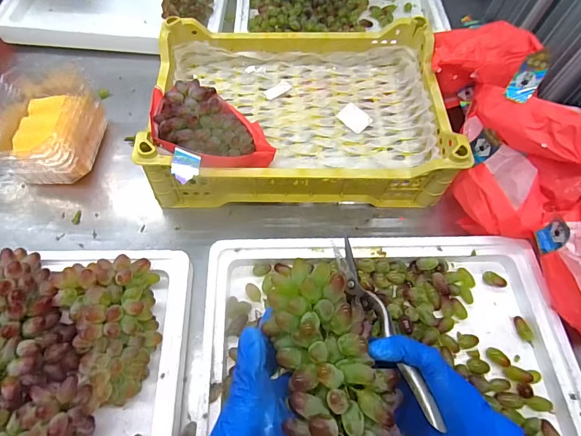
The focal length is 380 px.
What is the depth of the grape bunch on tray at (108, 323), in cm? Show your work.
Edge pixels: (120, 255), (120, 406)
Physical span ~ 18.0 cm
Span in pixels = 406 - 255 = 151 px
Distance from the camera = focal length * physical span / span in pixels = 380 * 18.0 / 151 = 45.3 cm
